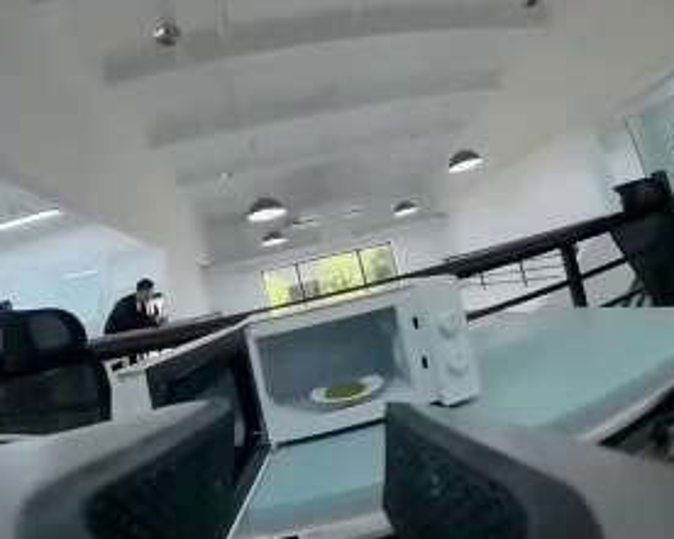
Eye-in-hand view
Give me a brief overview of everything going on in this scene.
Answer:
A gripper faces an open appliance on a pale table, with a dish of something green inside it. A person in dark clothes is in the background on the left, and a dark railing runs across behind the table. Dome-shaped lamps hang from the ceiling, and greenery shows through a window at the back.
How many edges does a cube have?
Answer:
A cube has 12 edges.
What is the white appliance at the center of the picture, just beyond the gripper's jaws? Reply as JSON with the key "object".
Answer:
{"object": "microwave oven"}
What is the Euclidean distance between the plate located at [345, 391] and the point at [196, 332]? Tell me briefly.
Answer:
Approximately 0.623m.
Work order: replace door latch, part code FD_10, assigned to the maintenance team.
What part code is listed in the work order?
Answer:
FD_10
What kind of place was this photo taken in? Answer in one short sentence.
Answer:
It was taken in a bright indoor space with white walls, a high ceiling and hanging lamps.
